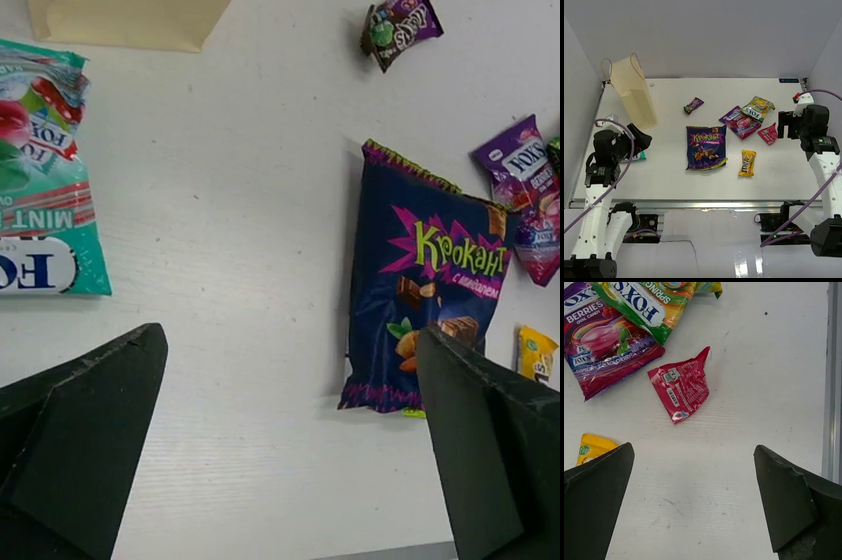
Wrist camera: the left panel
Figure out whether the teal packet at (11,177) lies left or right of the hand. Tell me briefly.
=> My answer: left.
Is the teal packet at (11,177) still farther away than 0.09 m along the line the tool tip is pointing? Answer yes or no.
=> Yes
